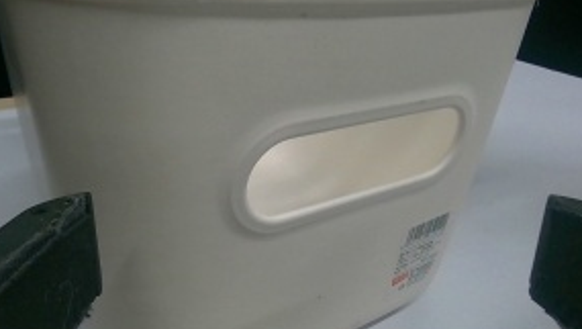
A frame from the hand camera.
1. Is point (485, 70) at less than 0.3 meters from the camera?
yes
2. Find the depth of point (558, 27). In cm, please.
about 95.9 centimeters
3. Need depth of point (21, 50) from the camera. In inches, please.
about 4.4 inches
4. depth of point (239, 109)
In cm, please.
about 11.8 centimeters
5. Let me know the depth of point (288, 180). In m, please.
about 0.321 meters
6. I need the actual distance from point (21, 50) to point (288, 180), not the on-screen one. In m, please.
about 0.223 meters
